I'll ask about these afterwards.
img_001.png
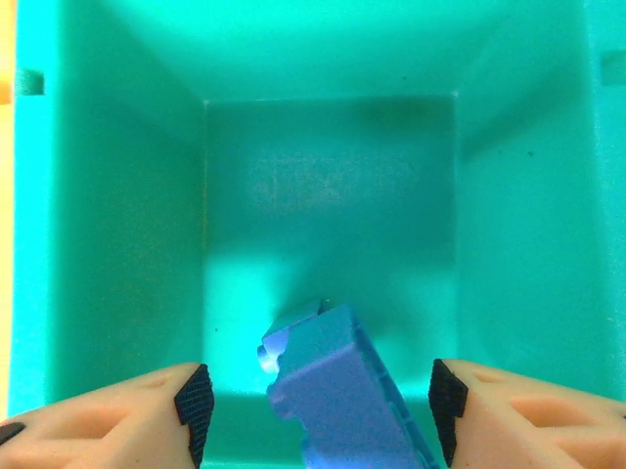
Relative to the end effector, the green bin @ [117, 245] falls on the left.
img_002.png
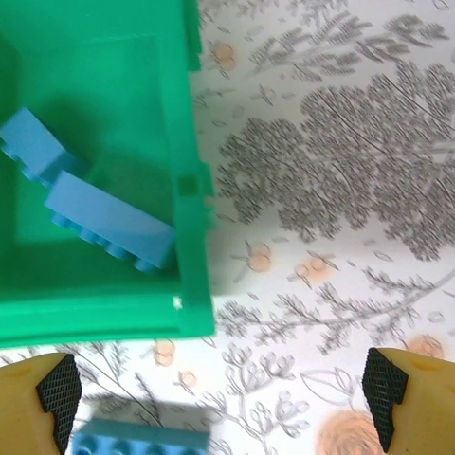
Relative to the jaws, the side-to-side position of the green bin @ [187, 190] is 0.011 m to the left.
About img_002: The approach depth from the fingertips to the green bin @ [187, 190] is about 0.048 m.
